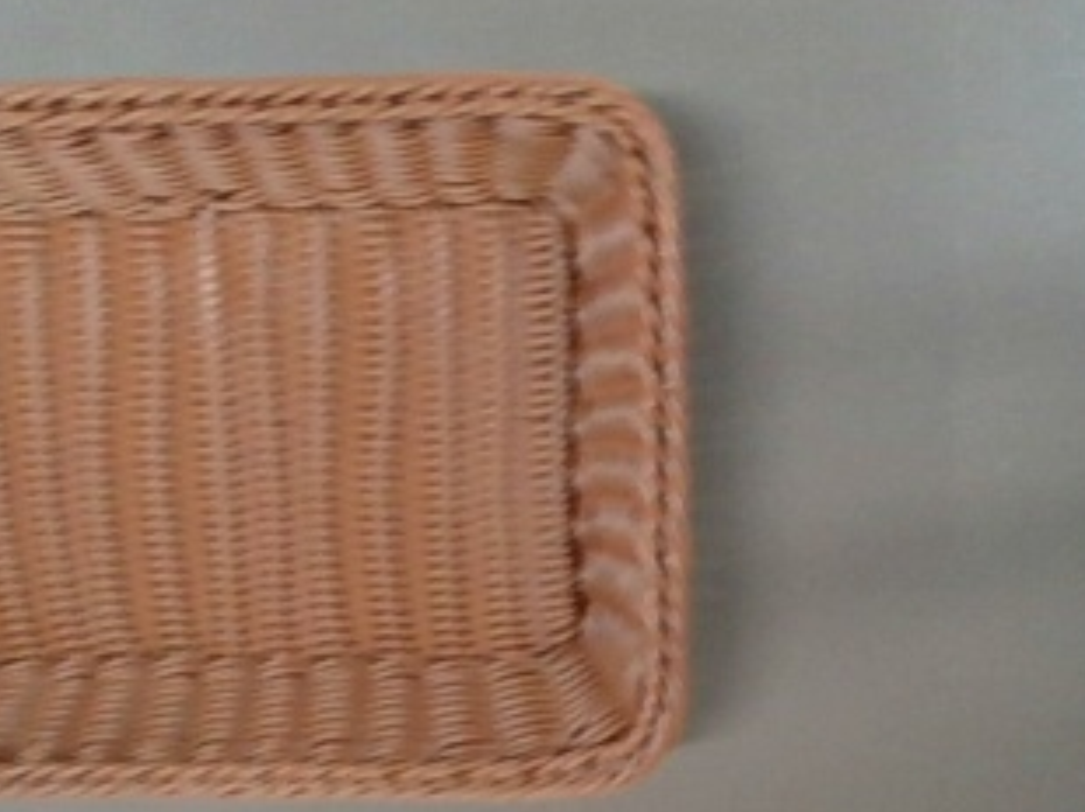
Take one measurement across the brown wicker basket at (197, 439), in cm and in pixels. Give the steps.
Physical size ≈ 24.5 cm
Opposite edges: (165, 85), (174, 792)
Size in the image = sqrt((174 - 165)^2 + (792 - 85)^2) = 707 px
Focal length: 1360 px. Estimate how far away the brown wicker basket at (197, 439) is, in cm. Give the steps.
Distance from the camera = focal length * physical size / size in the image = 1360 * 24.5 / 707 = 47.1 cm
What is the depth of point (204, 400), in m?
0.517
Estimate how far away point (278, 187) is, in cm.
49.1
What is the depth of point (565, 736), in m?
0.496
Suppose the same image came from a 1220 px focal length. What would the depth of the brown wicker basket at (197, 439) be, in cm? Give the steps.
Distance from the camera = focal length * physical size / size in the image = 1220 * 24.5 / 707 = 42.3 cm
